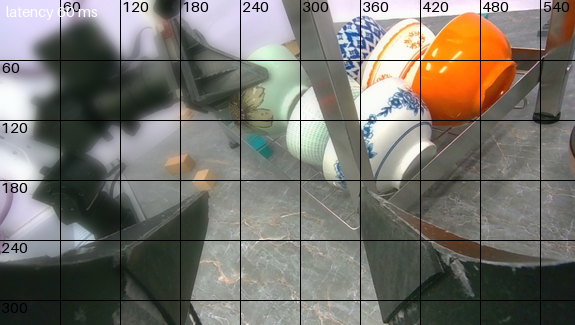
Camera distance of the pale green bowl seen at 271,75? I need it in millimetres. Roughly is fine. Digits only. 325
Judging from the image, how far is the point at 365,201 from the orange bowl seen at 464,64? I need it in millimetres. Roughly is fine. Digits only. 204
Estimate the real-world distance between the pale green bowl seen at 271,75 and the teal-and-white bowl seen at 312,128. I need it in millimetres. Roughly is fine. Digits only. 81
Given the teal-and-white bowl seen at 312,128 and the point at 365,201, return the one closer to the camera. point at 365,201
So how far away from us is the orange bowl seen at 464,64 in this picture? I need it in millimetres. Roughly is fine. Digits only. 260
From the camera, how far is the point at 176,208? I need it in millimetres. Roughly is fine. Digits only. 113
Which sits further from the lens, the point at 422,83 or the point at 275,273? point at 275,273
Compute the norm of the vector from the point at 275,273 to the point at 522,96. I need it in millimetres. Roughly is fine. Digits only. 318
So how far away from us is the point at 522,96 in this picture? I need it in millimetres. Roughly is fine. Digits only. 296
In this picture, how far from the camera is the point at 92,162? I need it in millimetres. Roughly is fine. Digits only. 451
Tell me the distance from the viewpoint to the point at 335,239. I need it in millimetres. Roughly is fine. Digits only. 325
